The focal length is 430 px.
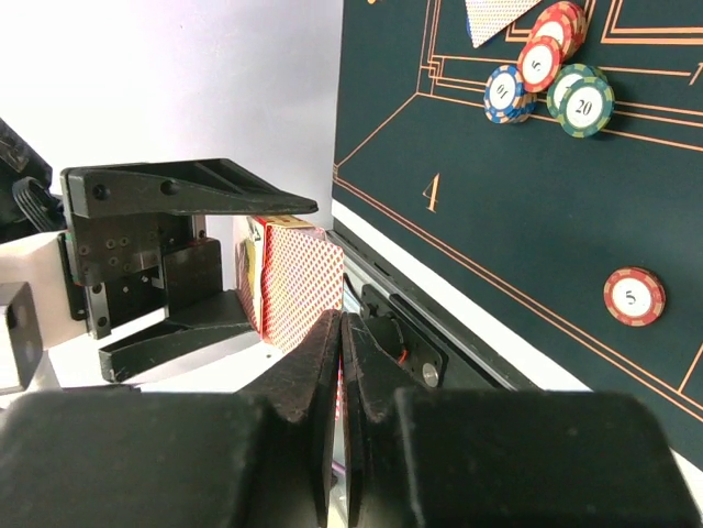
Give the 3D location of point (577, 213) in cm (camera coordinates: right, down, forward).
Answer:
(17.7, -3.8, 33.4)

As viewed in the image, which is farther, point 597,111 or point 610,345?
point 610,345

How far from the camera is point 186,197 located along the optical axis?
229 millimetres

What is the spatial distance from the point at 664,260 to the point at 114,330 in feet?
1.134

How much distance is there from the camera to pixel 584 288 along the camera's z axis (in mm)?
336

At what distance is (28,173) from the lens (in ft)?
0.844

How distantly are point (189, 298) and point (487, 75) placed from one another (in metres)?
0.325

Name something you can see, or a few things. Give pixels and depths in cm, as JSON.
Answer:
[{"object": "lone chip", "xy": [634, 295], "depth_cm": 29.5}]

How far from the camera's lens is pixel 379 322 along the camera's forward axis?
581 mm

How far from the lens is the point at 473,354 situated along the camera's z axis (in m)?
0.474

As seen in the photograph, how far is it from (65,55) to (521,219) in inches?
23.05

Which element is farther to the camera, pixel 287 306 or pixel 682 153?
pixel 682 153

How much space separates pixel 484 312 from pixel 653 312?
17.1cm

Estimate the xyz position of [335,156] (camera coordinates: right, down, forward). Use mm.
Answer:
(-22, -174, 715)

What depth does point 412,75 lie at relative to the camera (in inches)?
19.62

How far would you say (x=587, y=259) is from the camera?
331 mm

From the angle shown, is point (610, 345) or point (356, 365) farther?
point (610, 345)

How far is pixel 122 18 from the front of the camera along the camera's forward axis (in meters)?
0.553
